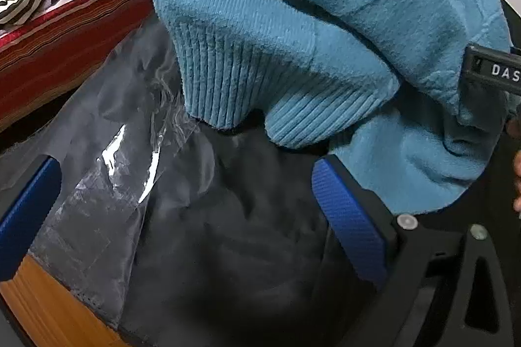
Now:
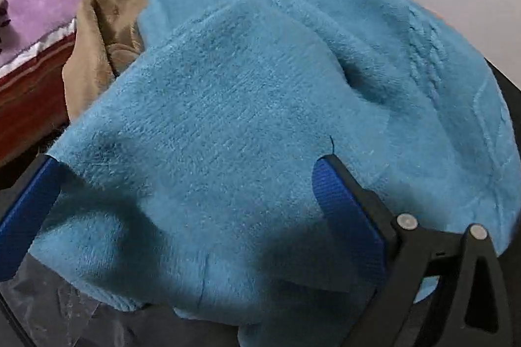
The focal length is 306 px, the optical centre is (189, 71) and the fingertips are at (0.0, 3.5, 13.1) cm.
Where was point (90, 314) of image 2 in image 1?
[181, 143]
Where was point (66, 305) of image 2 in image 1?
[158, 133]
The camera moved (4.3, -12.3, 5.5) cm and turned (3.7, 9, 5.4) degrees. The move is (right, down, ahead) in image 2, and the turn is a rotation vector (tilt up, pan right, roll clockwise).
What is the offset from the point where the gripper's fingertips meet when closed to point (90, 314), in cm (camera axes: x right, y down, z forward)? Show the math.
In image 1: (181, 143)
Lens distortion: too large to triangulate
Depth by eye ≈ 17.9 cm
Right of the camera ≈ -8.0 cm
Down from the camera ≈ 19.8 cm
From the fingertips = (right, down, depth) - fingertips = (-8.0, 19.8, 17.9) - (0.0, 3.5, 13.1) = (-8.0, 16.3, 4.8) cm
Between the fingers? no
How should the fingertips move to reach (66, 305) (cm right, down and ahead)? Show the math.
In image 1: (158, 133)
Lens distortion: too large to triangulate
Depth by eye ≈ 18.0 cm
Right of the camera ≈ -10.1 cm
Down from the camera ≈ 19.2 cm
From the fingertips = (right, down, depth) - fingertips = (-10.1, 19.2, 18.0) - (0.0, 3.5, 13.1) = (-10.1, 15.7, 4.9) cm
Between the fingers? no
